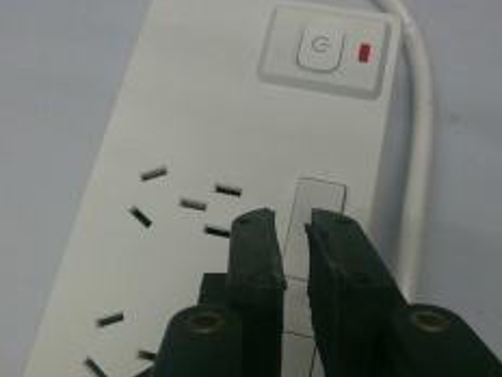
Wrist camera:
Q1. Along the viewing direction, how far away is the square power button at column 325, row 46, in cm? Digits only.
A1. 14.5

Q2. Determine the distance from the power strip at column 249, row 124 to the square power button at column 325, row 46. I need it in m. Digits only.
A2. 0.034

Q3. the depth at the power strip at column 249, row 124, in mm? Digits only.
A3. 142

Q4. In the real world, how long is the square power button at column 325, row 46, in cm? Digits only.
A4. 3.7

